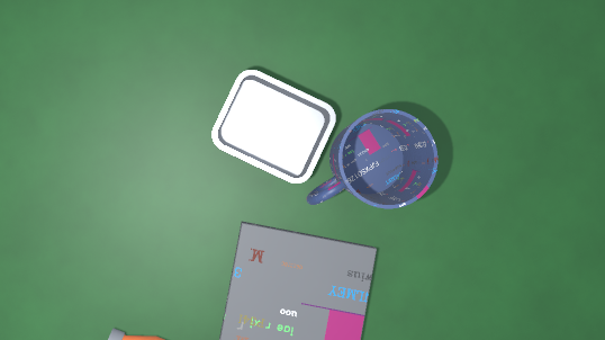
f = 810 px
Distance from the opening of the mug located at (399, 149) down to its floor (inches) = 4.1
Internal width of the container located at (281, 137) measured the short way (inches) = 3.0
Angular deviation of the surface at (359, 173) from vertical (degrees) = 90
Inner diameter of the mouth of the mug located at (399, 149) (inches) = 3.3
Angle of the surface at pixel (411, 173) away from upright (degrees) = 3
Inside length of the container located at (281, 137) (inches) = 3.8
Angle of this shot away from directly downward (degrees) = 6
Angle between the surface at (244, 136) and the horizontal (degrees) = 0
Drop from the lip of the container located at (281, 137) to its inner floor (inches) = 1.9
